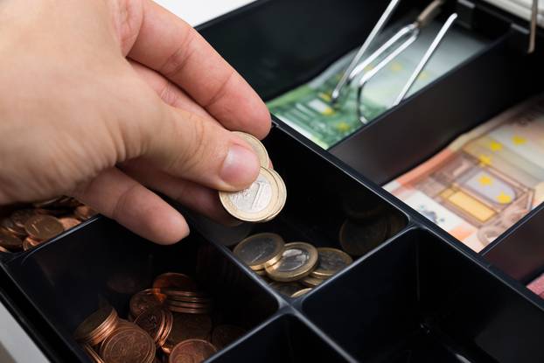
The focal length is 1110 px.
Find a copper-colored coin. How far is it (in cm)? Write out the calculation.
Position in the image: (189, 328)
Endpoints: (168, 336), (211, 322)
Apparent size = √((211 − 168)² + (336 − 322)²) = 45 px
Actual size ≈ 1.8 cm
Depth = focal length × actual size ÷ apparent size = 1110 × 1.8 ÷ 45 = 44.4 cm
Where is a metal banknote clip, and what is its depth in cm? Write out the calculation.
Position in the image: (394, 56)
Endpoints: (357, 106), (456, 17)
Apparent size = √((456 − 357)² + (106 − 17)²) = 133 px
Actual size ≈ 6.3 cm
Depth = focal length × actual size ÷ apparent size = 1110 × 6.3 ÷ 133 = 52.6 cm
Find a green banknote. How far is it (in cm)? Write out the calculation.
Position in the image: (377, 90)
Endpoints: (288, 123), (484, 39)
Apparent size = √((484 − 288)² + (123 − 39)²) = 213 px
Actual size ≈ 10.8 cm
Depth = focal length × actual size ÷ apparent size = 1110 × 10.8 ÷ 213 = 56.3 cm
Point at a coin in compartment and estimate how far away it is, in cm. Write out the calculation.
Position in the image: (294, 262)
Endpoints: (270, 277), (316, 248)
Apparent size = √((316 − 270)² + (277 − 248)²) = 54 px
Actual size ≈ 2.2 cm
Depth = focal length × actual size ÷ apparent size = 1110 × 2.2 ÷ 54 = 45.2 cm
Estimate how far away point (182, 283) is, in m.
0.444
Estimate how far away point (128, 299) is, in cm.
44.2
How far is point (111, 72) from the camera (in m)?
0.370
